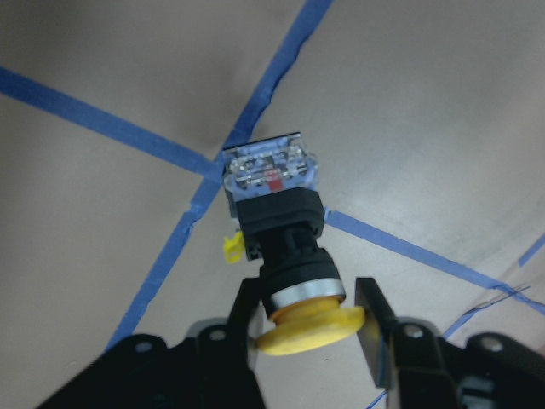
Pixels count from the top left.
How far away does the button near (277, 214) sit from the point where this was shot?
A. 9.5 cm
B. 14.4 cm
B
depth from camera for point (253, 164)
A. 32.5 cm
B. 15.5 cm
B
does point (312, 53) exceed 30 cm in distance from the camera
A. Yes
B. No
B
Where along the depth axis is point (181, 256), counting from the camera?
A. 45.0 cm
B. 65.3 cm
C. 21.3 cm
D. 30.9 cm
C
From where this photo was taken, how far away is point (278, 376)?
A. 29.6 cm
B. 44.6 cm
A
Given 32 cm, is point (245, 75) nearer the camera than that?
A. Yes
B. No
A
